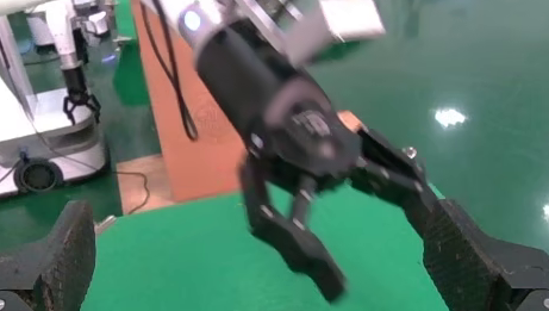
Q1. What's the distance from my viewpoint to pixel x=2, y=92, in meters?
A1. 1.940 meters

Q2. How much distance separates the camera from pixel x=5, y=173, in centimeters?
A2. 202.6 centimeters

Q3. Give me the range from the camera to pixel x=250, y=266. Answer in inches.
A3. 28.4 inches

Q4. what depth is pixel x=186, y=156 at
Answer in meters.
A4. 1.707 meters

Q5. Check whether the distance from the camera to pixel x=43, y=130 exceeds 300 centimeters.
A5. nope

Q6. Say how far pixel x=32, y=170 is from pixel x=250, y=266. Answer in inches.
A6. 63.5 inches

